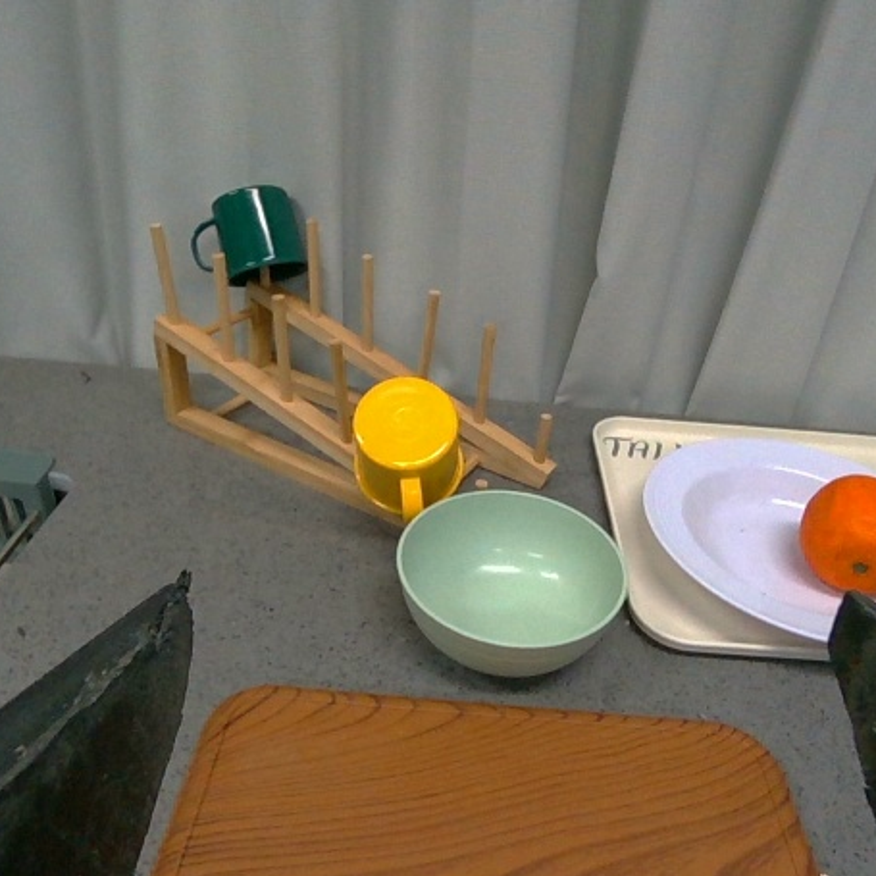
Question: how far to the wooden board at (330, 807) from the fingertips
Answer: The Euclidean distance from the gripper fingertips to the wooden board at (330, 807) is 0.310 m.

